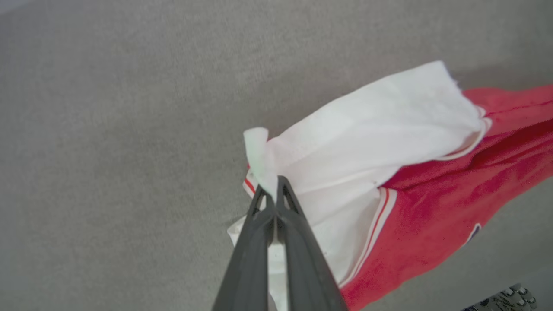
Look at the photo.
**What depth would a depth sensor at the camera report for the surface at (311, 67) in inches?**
9.1 inches

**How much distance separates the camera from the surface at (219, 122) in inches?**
8.8 inches

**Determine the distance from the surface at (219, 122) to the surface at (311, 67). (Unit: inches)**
4.5 inches

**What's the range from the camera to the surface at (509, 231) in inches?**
9.4 inches

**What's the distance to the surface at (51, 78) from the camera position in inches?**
8.9 inches

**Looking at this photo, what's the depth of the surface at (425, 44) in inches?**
9.4 inches

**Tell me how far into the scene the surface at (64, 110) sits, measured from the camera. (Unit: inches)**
9.1 inches

